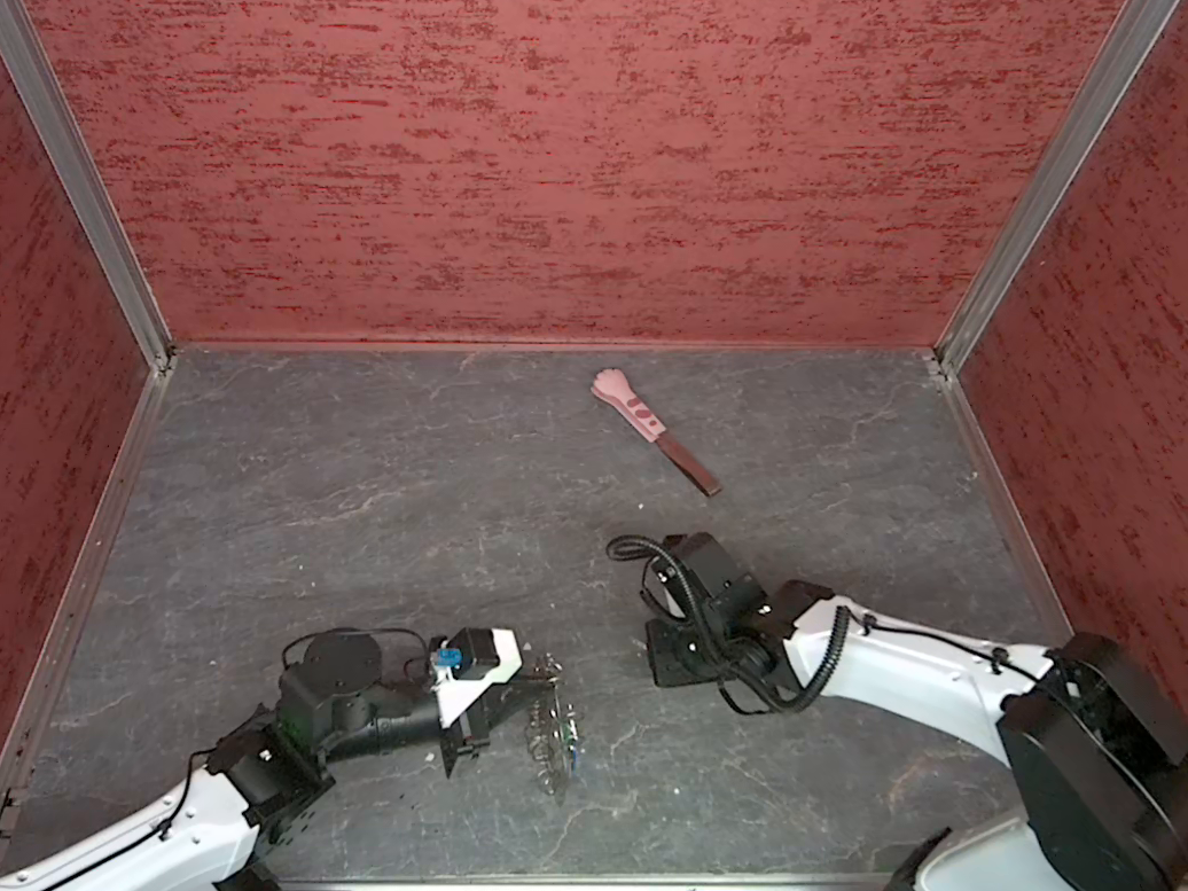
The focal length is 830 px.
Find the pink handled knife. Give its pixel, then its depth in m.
(612, 385), 1.153 m
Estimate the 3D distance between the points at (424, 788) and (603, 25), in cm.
82.1
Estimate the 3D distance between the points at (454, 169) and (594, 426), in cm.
38.8
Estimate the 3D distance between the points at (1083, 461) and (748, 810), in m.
0.587
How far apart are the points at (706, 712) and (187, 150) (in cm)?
90.0
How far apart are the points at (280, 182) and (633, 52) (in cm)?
46.4
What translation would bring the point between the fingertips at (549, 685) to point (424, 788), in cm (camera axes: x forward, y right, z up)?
11.5, -12.2, -14.0
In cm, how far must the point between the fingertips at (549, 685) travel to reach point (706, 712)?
25.7
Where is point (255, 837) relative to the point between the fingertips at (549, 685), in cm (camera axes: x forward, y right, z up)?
-14.5, -21.1, -6.2
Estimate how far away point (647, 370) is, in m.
1.219
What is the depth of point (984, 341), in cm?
121.4
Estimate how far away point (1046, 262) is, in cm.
107.0
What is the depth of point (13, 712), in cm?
93.2
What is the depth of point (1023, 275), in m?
1.118
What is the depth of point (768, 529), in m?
1.047
